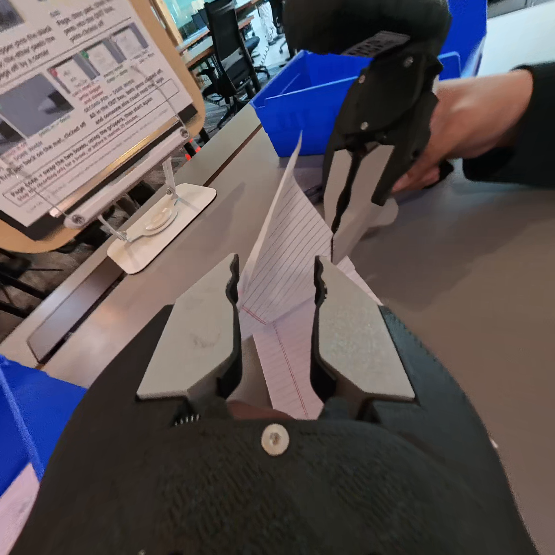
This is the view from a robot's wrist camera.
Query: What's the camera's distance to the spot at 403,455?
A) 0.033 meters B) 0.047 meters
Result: B
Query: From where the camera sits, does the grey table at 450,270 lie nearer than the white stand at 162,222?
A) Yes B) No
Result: A
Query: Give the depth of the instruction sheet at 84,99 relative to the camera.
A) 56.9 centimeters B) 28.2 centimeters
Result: B
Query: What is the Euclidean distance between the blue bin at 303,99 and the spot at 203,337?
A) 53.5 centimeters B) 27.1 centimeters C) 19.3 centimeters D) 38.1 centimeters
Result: D
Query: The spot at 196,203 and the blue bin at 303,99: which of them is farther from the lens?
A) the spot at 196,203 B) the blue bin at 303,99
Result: A
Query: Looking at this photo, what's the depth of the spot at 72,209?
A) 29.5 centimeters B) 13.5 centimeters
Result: A
